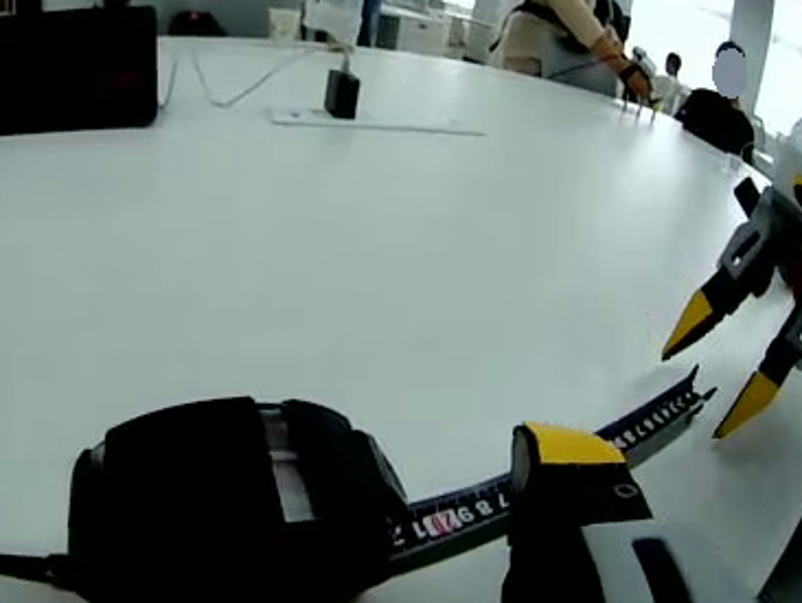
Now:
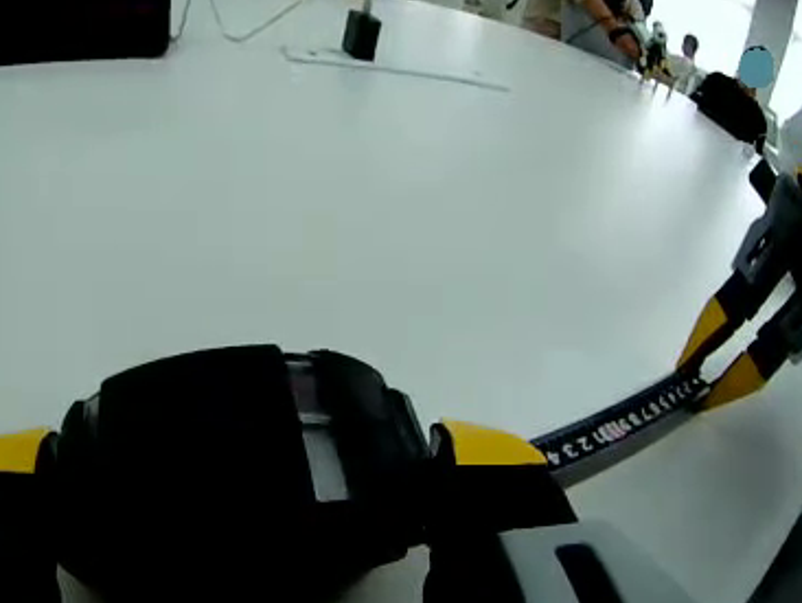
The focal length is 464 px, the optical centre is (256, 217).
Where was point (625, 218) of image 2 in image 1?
[611, 249]
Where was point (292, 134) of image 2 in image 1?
[278, 197]
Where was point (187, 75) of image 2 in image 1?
[175, 142]
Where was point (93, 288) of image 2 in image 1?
[91, 353]
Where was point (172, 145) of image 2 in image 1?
[162, 213]
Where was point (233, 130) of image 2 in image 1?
[221, 196]
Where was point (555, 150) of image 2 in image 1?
[539, 189]
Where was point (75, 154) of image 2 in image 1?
[70, 224]
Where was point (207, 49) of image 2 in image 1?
[194, 115]
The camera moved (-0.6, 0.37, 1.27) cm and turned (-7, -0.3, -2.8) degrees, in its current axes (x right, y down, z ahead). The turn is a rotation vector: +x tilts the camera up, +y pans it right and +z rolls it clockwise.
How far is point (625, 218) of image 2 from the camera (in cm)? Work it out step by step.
Same point in image 1: (611, 249)
Lens distortion: too large to triangulate
Depth by eye ~ 32.7 cm
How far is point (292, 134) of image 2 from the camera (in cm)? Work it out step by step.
Same point in image 1: (278, 197)
Lens distortion: small
Corrected for the turn = (278, 197) rotated by (7, 0.3, 2.8) degrees = (283, 141)
Parallax in x = 283 - 292 = -9 px, too small to triangulate
Depth by eye ~ 35.2 cm
